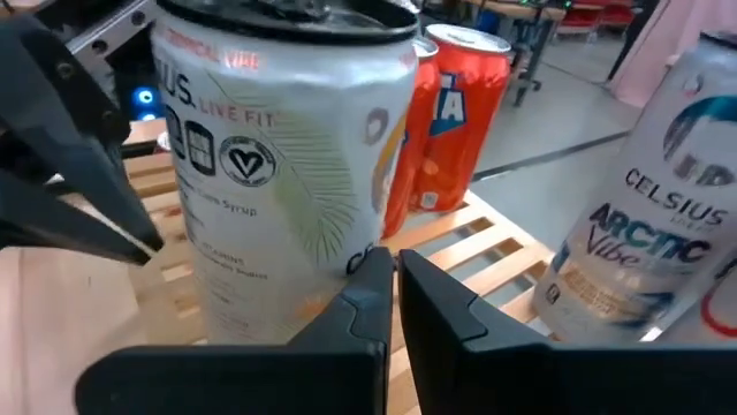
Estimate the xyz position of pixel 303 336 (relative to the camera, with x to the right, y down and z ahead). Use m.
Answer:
(-0.010, 0.021, 0.060)

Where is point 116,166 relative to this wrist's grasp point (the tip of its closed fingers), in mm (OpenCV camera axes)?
(-105, -33, 31)

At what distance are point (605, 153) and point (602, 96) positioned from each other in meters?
1.59

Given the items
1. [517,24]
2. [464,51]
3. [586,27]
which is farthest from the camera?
[586,27]

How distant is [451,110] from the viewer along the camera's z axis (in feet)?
0.75

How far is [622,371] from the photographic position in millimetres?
34

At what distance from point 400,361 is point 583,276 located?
100 millimetres

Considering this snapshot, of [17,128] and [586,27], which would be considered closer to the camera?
[17,128]

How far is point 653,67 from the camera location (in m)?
3.54

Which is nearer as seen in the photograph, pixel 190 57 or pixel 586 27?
pixel 190 57

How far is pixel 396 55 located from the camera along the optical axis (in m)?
0.08

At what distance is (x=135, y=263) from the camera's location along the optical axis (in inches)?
4.44

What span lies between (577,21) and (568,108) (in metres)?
2.44

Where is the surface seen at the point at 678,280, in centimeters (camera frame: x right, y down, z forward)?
(13.5, 3.3, 16.0)

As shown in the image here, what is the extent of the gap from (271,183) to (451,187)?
0.20 m

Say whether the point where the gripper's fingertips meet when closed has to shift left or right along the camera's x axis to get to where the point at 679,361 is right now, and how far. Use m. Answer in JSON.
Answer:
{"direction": "right", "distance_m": 0.019}

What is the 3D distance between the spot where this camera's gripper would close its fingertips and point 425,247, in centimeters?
15.6

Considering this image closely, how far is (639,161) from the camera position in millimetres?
155

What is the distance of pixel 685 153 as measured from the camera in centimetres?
13.9

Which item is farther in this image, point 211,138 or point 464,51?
point 464,51

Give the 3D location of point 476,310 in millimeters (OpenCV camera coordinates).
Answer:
(20, 19, 68)

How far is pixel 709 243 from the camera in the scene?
5.78 inches

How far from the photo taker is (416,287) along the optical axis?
0.269 feet

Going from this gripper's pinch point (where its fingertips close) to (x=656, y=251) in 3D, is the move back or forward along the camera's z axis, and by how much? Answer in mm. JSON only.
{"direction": "forward", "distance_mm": 47}

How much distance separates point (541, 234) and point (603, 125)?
2.02 m

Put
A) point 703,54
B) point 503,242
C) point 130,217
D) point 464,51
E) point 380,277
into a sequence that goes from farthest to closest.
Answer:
1. point 503,242
2. point 464,51
3. point 703,54
4. point 130,217
5. point 380,277

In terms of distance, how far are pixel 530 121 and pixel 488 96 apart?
3.29m
